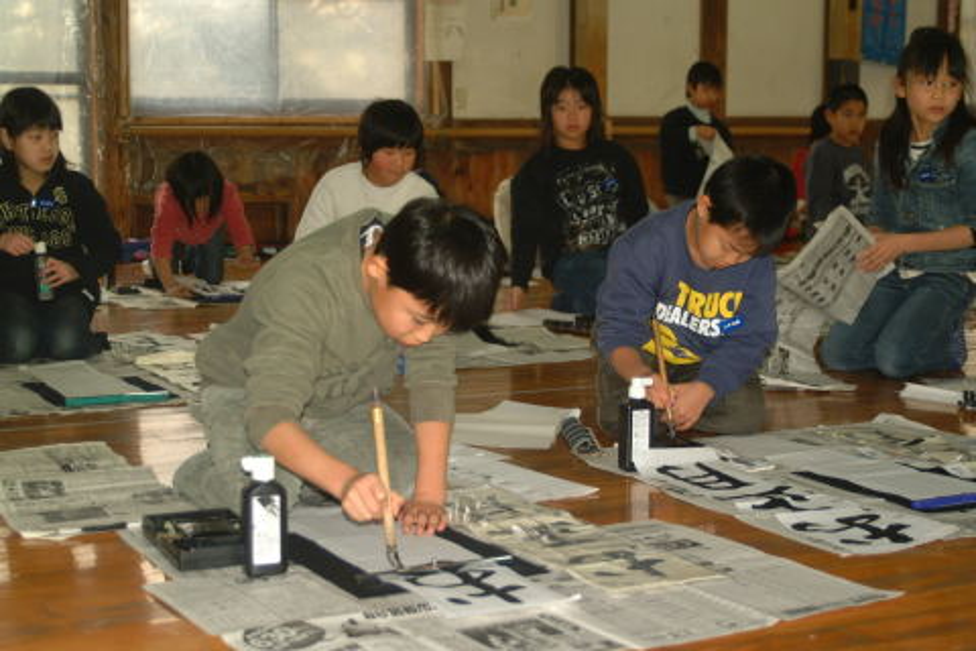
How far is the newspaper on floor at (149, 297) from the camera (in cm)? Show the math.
Edges: (102, 294), (197, 302)
Actual span ≈ 37.4 cm
Span in the image = √((197 - 102)² + (302 - 294)²) = 95 px
Focal length ≈ 1430 px
Depth = focal length · actual span / span in the image = 1430 · 37.4 / 95 = 563.0 cm
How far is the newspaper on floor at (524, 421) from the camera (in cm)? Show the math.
Edges: (456, 416), (580, 416)
Actual span ≈ 28.2 cm
Span in the image = 580 - 456 = 124 px
Depth = focal length · actual span / span in the image = 1430 · 28.2 / 124 = 325.2 cm
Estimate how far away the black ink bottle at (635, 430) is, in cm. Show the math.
Edges: (642, 377), (631, 472)
Actual span ≈ 18.7 cm
Span in the image = √((642 - 631)² + (472 - 377)²) = 96 px
Depth = focal length · actual span / span in the image = 1430 · 18.7 / 96 = 278.6 cm
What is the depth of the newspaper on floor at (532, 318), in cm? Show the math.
Edges: (490, 320), (575, 316)
Actual span ≈ 30.6 cm
Span in the image = √((575 - 490)² + (320 - 316)²) = 85 px
Depth = focal length · actual span / span in the image = 1430 · 30.6 / 85 = 514.8 cm
